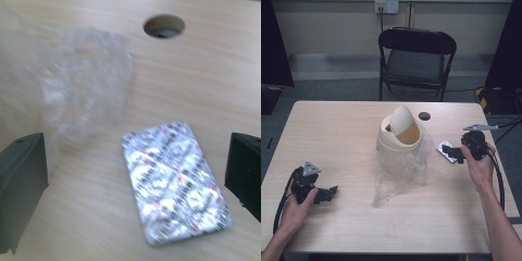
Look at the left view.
Q: How long would the foil blister pack at [173, 183] be if I held it up to a ruler?
1: 86 millimeters
2: 152 millimeters
A: 1
Q: Edge to edge, how wide is the foil blister pack at [173, 183]?
1: 141 millimeters
2: 57 millimeters
3: 90 millimeters
4: 221 millimeters
A: 2
